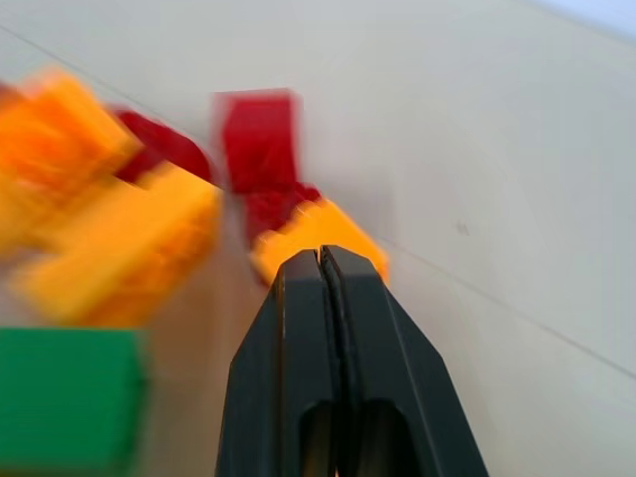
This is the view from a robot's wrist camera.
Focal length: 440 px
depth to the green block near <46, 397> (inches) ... 3.5
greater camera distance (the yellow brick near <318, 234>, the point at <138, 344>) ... yellow brick near <318, 234>
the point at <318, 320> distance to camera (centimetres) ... 6.6
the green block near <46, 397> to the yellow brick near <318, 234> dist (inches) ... 3.0
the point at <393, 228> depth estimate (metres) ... 0.169
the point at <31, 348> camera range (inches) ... 3.7
